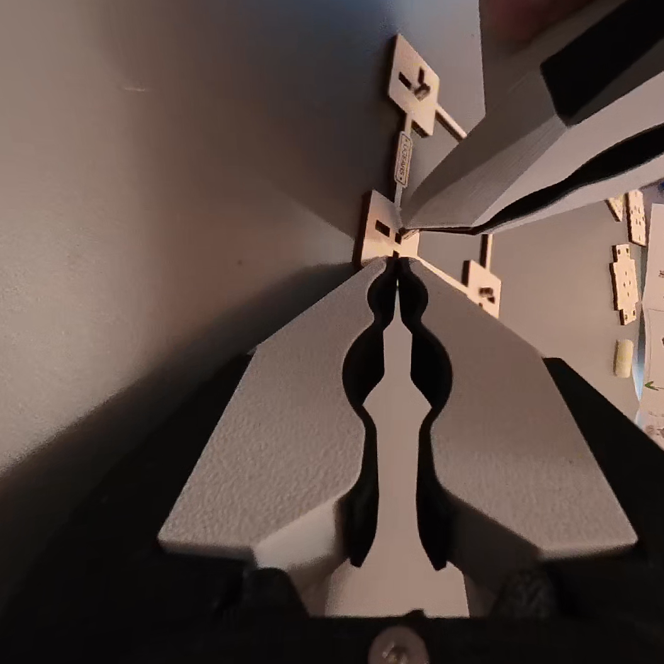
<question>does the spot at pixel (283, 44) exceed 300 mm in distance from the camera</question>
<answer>no</answer>
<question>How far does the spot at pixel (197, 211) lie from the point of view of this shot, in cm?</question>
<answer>11.5 cm</answer>
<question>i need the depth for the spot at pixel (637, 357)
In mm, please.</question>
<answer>362 mm</answer>
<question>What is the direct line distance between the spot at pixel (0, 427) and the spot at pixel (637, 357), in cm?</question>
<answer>39.7 cm</answer>
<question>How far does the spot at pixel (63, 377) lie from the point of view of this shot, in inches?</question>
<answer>3.8 in</answer>
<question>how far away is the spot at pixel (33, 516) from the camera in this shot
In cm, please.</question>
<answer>9.3 cm</answer>
